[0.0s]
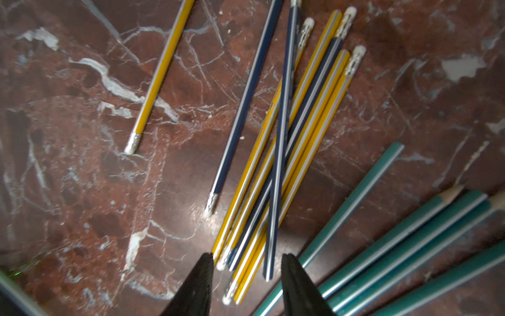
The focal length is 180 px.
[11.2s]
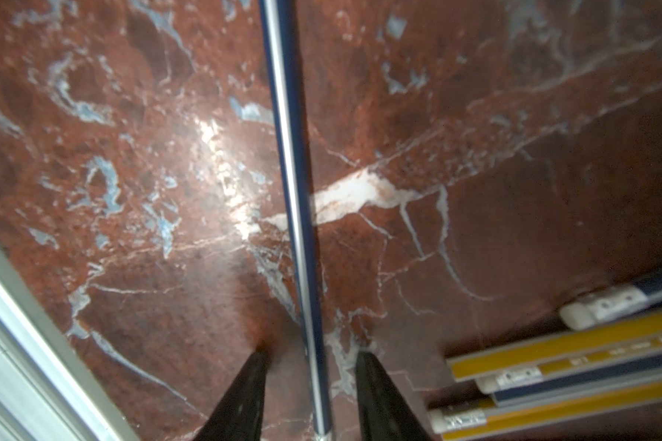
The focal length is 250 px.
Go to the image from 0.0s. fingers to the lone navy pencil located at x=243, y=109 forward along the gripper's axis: 6.9 centimeters
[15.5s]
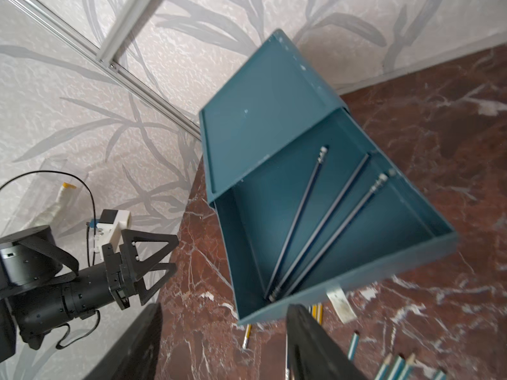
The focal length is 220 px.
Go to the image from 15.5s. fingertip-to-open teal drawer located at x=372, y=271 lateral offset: right 11.3 centimeters
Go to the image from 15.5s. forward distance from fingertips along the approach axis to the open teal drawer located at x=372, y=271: 5.9 centimeters
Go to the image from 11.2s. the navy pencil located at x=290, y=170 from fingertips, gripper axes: left 0.6 centimeters / up 6.8 centimeters / forward 0.6 centimeters
